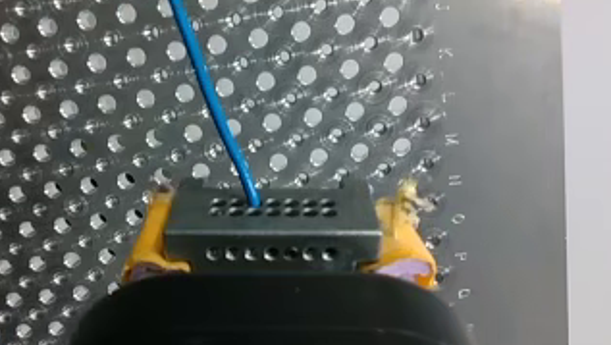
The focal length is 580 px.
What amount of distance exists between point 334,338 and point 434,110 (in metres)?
0.209

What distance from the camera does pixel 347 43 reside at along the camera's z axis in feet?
0.874

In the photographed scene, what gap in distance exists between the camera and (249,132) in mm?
280

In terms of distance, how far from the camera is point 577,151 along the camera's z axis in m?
0.283

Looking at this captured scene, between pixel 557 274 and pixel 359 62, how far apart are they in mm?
143

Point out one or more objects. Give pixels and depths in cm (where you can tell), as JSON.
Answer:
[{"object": "blue cable", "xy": [201, 66]}, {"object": "connector", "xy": [268, 222], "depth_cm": 12.0}]

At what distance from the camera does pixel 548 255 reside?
0.289 meters

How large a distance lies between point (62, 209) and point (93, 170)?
0.029 m

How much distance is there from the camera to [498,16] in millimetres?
261

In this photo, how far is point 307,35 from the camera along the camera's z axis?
10.49 inches

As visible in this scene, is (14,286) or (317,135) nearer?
(317,135)

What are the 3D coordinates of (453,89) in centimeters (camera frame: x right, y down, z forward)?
(6.8, -3.8, 27.0)

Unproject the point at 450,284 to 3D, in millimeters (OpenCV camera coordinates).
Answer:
(73, 57, 297)

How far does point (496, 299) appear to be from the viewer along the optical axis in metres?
0.297

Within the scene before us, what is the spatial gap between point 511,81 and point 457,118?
2.8 centimetres

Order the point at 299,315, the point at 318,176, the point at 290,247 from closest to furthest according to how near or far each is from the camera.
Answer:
the point at 299,315 < the point at 290,247 < the point at 318,176

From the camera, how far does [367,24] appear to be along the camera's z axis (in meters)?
0.264

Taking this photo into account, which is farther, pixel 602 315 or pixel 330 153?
pixel 602 315
